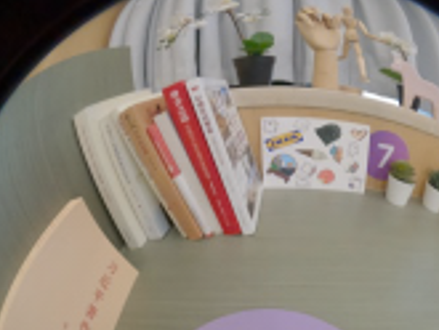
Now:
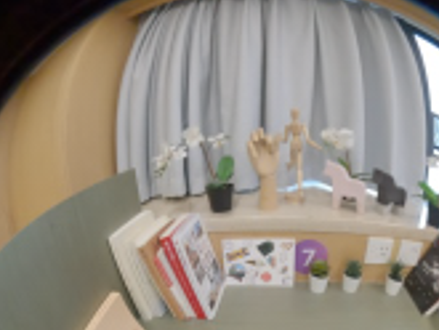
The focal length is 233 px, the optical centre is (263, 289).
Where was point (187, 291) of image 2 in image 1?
[208, 181]
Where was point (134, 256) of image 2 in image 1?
[113, 132]
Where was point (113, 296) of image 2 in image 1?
[71, 205]
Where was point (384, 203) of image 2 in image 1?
out of view
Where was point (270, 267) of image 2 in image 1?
[333, 162]
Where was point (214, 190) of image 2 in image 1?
[245, 60]
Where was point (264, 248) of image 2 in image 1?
[326, 134]
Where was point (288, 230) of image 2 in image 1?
[362, 112]
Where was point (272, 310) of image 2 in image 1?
[348, 221]
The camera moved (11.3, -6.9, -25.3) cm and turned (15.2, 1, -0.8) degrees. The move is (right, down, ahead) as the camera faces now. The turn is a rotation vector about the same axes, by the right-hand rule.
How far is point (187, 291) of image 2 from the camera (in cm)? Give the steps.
Same point in image 1: (208, 181)
Lens distortion: too large to triangulate
Estimated depth ≈ 56.0 cm
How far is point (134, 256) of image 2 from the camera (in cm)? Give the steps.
Same point in image 1: (113, 132)
Lens distortion: too large to triangulate
Estimated depth ≈ 50.8 cm
